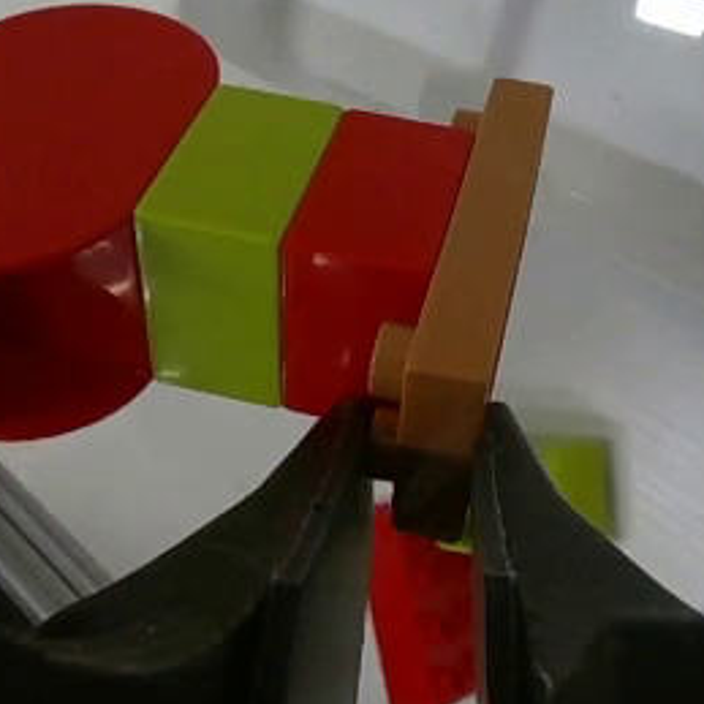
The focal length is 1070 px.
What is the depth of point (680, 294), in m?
0.282
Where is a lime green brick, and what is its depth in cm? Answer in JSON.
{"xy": [213, 216], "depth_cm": 13.2}
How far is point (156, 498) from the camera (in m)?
0.440
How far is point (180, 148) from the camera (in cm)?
14.2
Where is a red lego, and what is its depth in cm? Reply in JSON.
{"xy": [365, 235], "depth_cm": 13.3}
